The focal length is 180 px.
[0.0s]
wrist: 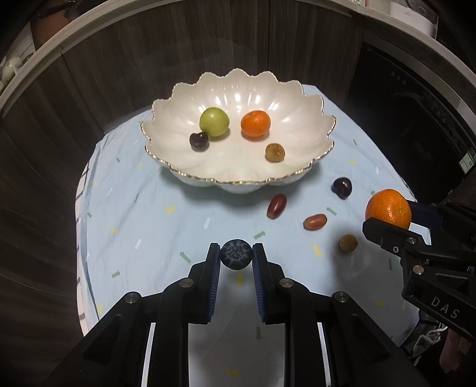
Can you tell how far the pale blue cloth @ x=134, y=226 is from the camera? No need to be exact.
221 mm
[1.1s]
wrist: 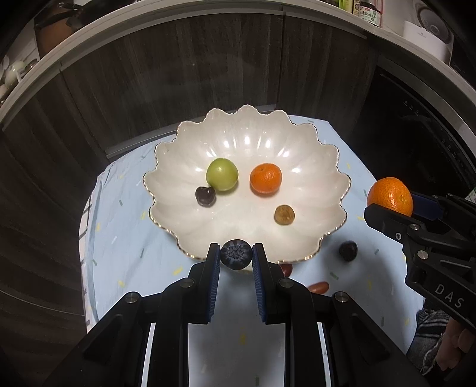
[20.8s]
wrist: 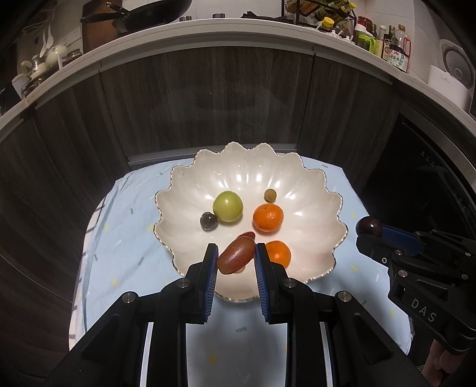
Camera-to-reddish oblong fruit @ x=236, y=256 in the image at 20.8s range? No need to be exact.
112 mm
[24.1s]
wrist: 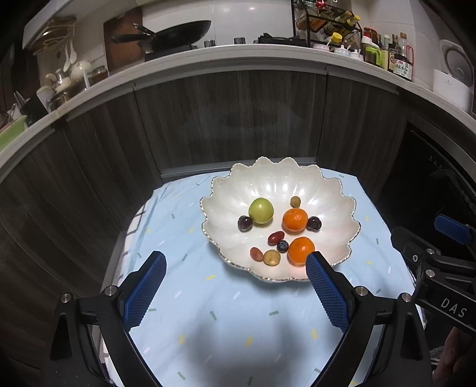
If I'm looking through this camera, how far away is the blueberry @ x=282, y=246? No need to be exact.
301 mm
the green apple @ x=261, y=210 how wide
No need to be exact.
46 mm
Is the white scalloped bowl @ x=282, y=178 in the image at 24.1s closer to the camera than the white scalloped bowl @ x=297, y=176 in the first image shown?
no
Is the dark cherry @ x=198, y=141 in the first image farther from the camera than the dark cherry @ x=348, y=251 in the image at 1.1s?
yes
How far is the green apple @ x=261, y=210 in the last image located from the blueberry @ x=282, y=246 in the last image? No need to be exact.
75 mm
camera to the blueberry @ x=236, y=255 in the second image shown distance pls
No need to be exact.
116 mm
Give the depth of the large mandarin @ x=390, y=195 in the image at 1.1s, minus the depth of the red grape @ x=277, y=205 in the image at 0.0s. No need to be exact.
-116 mm
